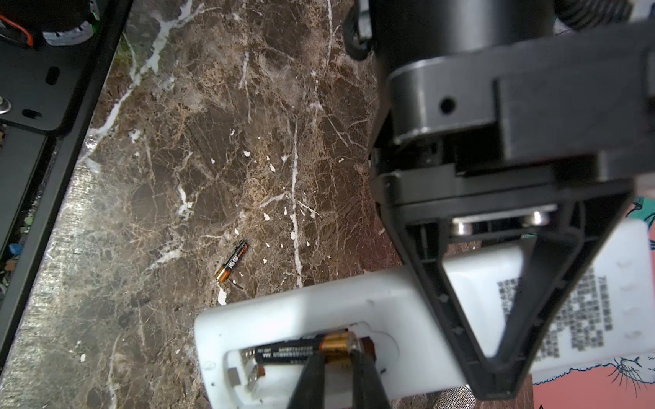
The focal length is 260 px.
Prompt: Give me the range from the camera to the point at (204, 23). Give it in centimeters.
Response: 30.4 centimeters

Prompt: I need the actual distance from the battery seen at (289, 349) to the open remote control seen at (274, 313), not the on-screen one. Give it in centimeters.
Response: 1.5 centimeters

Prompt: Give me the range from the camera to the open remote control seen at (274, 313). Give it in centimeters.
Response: 10.3 centimeters

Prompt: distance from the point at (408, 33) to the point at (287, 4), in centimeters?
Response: 35.8 centimeters

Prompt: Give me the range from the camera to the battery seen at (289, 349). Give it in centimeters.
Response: 10.0 centimeters

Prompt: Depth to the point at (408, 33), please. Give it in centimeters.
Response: 7.8 centimeters

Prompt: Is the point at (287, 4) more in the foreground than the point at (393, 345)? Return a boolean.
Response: false

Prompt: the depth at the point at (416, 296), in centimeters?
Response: 9.5 centimeters

